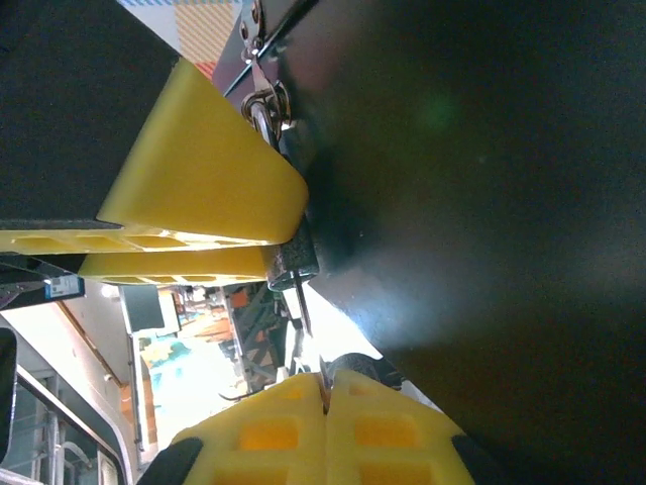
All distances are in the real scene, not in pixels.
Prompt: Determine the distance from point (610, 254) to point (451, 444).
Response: 0.04 metres

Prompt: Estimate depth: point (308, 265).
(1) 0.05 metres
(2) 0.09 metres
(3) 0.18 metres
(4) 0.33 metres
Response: (2)

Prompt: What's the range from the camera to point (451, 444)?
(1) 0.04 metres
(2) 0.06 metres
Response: (2)

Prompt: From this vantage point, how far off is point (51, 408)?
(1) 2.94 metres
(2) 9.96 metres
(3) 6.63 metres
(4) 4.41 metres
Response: (1)

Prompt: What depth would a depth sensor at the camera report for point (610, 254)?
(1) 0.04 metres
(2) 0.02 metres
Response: (1)

